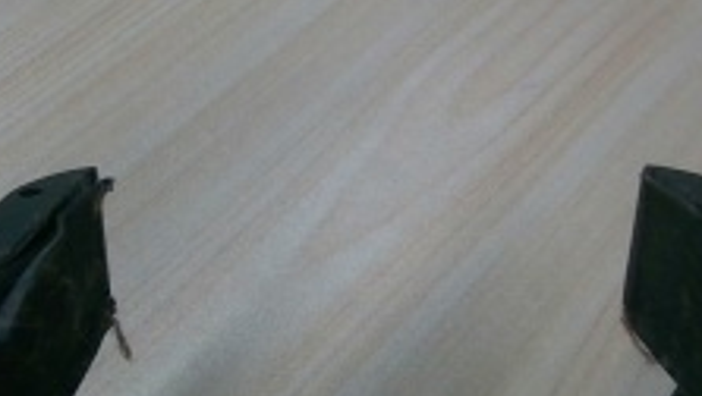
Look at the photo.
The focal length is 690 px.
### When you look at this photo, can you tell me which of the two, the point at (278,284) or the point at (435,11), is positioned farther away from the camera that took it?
point at (435,11)

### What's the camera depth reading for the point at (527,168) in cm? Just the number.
15.2

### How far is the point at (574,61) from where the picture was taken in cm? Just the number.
17.0

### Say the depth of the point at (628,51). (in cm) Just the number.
17.2

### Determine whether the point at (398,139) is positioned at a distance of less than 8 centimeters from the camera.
no

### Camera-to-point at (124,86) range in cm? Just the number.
15.8

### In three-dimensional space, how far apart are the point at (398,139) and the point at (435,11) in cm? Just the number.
4.4

